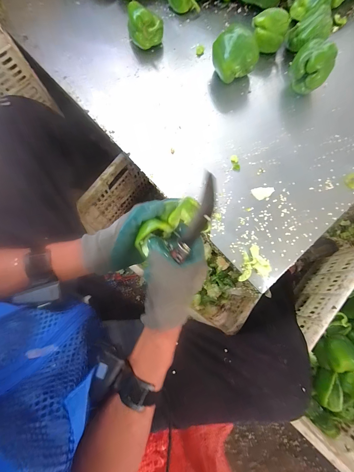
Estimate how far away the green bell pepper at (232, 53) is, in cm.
52.1
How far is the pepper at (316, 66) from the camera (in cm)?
51.2
